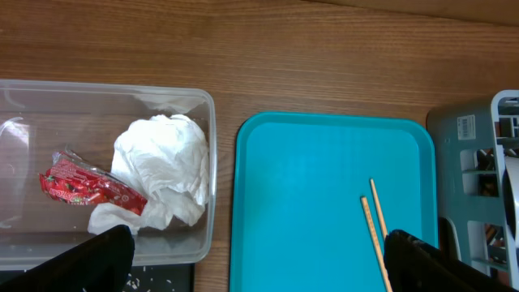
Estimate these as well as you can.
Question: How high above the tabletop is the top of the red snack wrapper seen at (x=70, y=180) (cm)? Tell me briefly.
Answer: It reaches 3.3cm.

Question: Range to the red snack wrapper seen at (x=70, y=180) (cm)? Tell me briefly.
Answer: Roughly 32.3cm from the viewpoint.

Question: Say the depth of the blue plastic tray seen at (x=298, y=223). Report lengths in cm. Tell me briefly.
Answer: It's roughly 38.1cm from the lens.

